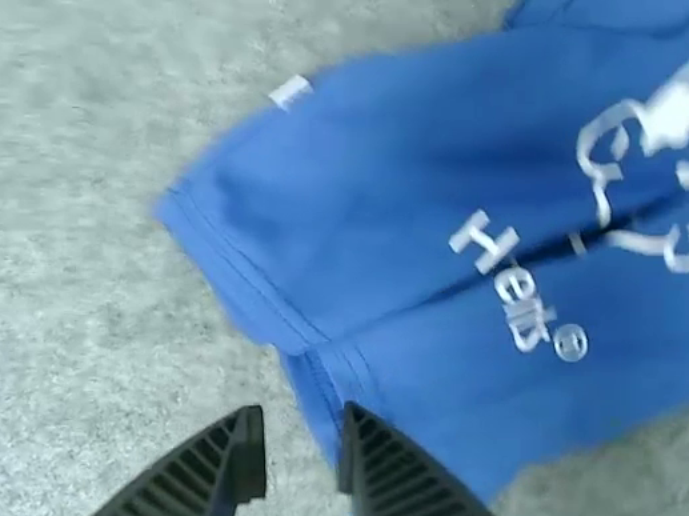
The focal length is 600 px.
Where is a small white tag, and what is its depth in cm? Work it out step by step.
Location: (289, 90)
Edges: (275, 103), (307, 79)
Span in the image = √((307 - 275)² + (103 - 79)²) = 40 px
Actual span ≈ 1.4 cm
Distance from the camera = focal length × actual span / span in the image = 600 × 1.4 / 40 = 21.0 cm
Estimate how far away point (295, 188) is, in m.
0.213
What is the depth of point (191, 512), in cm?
9.9
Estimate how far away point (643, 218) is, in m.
0.219
